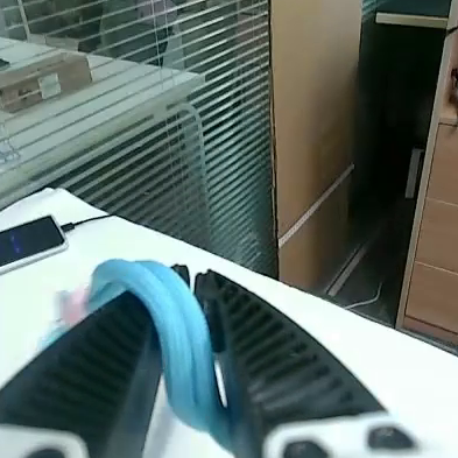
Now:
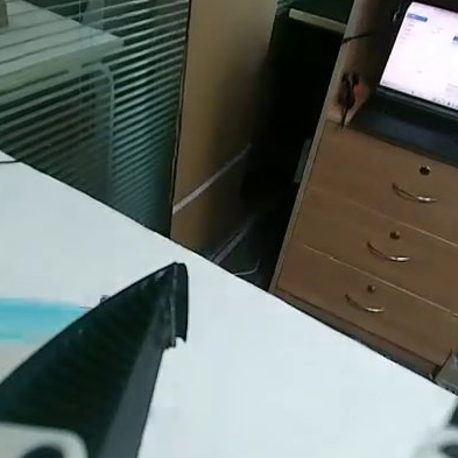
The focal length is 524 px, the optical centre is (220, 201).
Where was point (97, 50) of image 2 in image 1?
[179, 90]
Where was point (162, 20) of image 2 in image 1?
[242, 48]
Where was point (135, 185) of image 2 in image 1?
[236, 223]
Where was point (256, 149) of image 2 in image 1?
[360, 168]
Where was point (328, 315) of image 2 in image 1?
out of view
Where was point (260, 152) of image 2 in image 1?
[364, 170]
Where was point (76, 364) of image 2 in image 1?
on the gripper
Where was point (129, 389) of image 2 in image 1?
on the gripper
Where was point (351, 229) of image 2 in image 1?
out of view
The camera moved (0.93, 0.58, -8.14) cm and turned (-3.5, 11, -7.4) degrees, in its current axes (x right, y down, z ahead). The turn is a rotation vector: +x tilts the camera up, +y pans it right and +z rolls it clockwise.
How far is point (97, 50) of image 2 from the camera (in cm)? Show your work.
Same point in image 1: (179, 90)
Lens distortion: small
Without the rotation = (179, 90) rotated by (3.5, -11, 7.4) degrees = (91, 41)
Parallax in y = 41 - 50 = -9 px, too small to triangulate
Depth ≈ 103.3 cm
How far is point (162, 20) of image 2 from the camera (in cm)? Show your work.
Same point in image 1: (242, 48)
Lens distortion: small
Without the rotation = (242, 48) rotated by (3.5, -11, 7.4) degrees = (163, 9)
Parallax in y = 9 - 20 = -11 px
Pixels from centre = 9 - 201 = -192 px
Depth = (focal length · move down - pixels from centre · move ahead) / parallax = (524 · 0.58 - (-192) · (-8.14)) / (-11) = (303.92 - 1562.88) / (-11) = -1258.96 / (-11) = 114.5 cm
